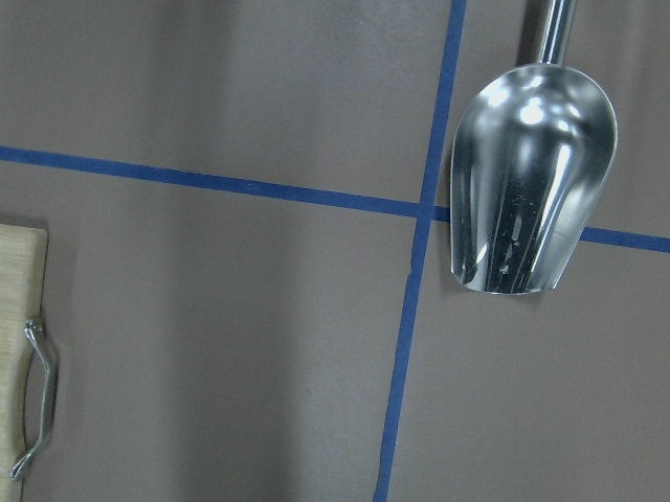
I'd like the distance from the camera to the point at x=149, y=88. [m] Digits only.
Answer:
0.334
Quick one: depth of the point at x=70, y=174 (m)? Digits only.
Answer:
0.340
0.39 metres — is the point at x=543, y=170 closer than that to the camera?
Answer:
Yes.
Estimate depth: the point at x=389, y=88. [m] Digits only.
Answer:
0.330
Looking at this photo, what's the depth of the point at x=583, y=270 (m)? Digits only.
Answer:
0.336
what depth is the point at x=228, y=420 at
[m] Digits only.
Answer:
0.348
